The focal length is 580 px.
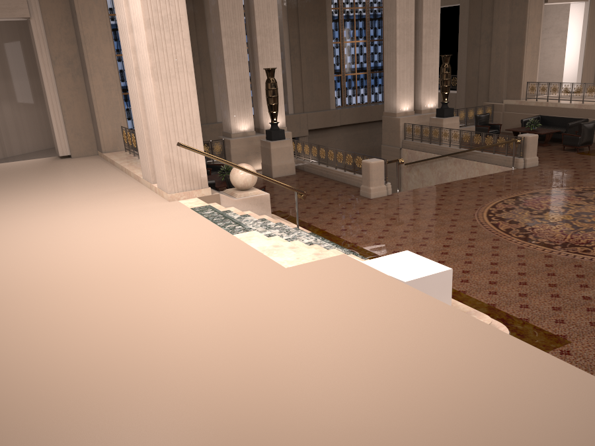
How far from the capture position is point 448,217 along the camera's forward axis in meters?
11.3

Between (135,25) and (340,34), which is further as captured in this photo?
(340,34)

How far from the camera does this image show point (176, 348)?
4743 mm

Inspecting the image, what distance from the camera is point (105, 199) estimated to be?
33.7ft

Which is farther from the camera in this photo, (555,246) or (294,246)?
(555,246)

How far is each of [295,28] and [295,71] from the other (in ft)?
5.34

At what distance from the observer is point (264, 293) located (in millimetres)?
5768

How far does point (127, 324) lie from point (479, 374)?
3092 millimetres

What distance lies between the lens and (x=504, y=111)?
21351 millimetres

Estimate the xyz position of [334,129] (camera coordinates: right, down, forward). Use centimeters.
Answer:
(165, -416, 2661)

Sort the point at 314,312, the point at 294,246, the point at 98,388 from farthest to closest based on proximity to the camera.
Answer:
the point at 294,246, the point at 314,312, the point at 98,388

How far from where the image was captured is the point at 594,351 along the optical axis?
20.0 feet

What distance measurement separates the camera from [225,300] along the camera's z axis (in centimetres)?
566

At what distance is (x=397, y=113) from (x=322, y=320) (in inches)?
604

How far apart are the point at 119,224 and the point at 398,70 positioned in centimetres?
1298

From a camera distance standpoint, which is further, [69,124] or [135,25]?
[69,124]

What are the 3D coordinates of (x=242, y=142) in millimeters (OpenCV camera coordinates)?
(-1557, -2257, 16856)

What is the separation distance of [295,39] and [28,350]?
2154 cm

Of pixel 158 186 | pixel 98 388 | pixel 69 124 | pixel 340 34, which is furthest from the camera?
pixel 340 34

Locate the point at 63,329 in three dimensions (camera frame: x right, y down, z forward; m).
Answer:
(-2.12, 0.96, 5.25)

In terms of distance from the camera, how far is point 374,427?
353 centimetres

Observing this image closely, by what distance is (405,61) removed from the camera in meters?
19.2

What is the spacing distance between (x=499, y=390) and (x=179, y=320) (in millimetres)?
2856
